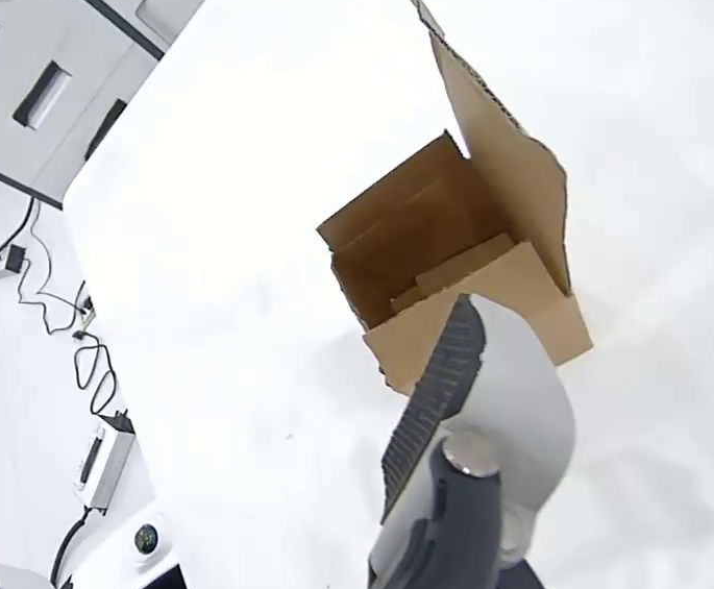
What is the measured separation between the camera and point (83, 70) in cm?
76.8

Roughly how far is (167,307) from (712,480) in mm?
389

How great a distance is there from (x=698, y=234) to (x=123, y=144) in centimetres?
55.0

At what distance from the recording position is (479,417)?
3.58 inches

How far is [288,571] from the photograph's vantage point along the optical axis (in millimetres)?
310

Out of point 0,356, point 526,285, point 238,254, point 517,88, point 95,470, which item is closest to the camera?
point 526,285

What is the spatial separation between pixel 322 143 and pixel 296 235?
0.080 m

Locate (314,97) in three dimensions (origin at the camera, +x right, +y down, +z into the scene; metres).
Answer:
(-0.039, -0.167, 0.438)

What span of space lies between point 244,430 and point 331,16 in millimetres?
367

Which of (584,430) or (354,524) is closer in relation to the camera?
(584,430)

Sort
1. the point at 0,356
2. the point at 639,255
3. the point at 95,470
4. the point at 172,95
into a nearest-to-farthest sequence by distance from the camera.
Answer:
the point at 639,255
the point at 172,95
the point at 95,470
the point at 0,356

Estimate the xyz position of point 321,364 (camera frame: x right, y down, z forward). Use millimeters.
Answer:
(-28, 50, 352)

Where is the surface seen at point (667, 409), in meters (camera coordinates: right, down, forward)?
(0.140, 0.053, 0.263)

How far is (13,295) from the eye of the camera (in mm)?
2000

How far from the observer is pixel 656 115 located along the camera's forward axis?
1.019ft

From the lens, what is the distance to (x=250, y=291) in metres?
0.403

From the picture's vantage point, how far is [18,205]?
2.215 m

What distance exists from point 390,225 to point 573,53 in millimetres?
181

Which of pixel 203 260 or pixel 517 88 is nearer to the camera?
pixel 517 88

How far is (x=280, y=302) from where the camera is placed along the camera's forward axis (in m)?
0.386

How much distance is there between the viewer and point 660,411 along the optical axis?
263 mm

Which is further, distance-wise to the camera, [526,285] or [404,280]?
[404,280]

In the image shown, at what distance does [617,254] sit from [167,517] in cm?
35.0
